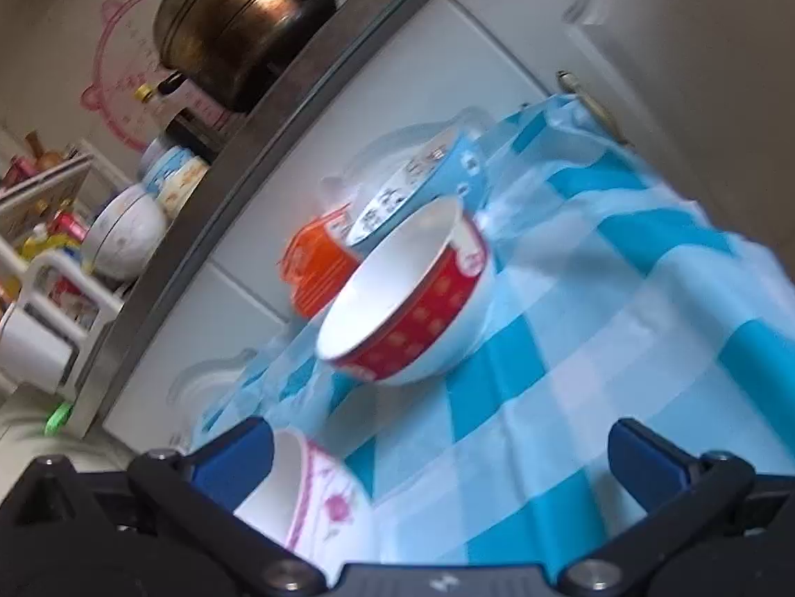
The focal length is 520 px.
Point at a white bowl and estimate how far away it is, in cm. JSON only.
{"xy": [405, 317], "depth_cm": 21.9}
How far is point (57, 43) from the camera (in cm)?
80.1
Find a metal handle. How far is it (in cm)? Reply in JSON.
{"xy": [567, 79], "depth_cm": 47.0}
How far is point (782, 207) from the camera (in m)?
0.558
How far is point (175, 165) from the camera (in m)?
0.639
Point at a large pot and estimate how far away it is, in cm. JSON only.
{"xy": [239, 10], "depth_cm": 54.4}
